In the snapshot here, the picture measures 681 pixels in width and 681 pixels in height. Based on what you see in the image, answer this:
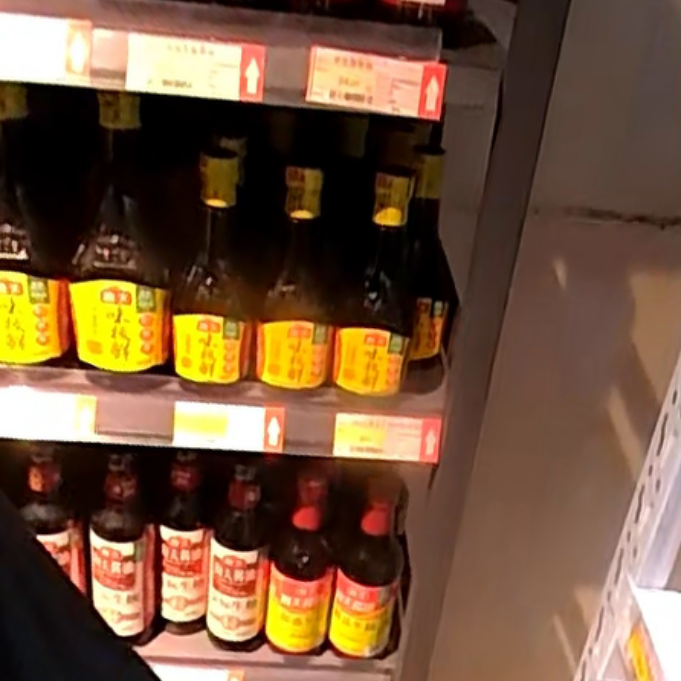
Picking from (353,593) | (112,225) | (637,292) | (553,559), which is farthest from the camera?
(553,559)

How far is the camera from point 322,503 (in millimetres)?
878

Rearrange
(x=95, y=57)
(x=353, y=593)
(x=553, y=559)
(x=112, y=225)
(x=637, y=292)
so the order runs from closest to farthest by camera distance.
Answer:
(x=95, y=57) < (x=112, y=225) < (x=353, y=593) < (x=637, y=292) < (x=553, y=559)

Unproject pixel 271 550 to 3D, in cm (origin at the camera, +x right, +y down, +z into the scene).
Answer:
(-7.1, 21.3, 90.9)

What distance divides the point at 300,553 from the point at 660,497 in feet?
1.334

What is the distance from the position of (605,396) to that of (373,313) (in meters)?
0.694

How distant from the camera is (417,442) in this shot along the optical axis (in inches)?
32.10

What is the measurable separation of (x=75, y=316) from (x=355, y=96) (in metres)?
0.300

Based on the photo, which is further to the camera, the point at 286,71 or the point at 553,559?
the point at 553,559

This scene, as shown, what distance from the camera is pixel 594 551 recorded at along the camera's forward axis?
147.8 centimetres

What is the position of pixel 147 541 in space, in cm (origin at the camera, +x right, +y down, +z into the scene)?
(-19.6, 20.3, 91.0)

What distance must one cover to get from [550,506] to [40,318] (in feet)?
3.151

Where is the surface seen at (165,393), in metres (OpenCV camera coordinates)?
(-0.154, 0.047, 0.801)

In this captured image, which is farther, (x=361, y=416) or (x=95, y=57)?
(x=361, y=416)

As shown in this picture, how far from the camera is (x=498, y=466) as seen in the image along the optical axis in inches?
57.13

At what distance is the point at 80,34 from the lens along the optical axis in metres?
0.648

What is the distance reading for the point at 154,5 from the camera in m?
0.692

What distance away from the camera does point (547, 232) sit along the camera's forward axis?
1.186 m

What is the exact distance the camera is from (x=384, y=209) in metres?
0.734

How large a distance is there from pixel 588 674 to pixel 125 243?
507 mm

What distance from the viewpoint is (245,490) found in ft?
2.911

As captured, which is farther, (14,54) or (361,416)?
(361,416)

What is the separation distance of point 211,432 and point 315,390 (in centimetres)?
9.8
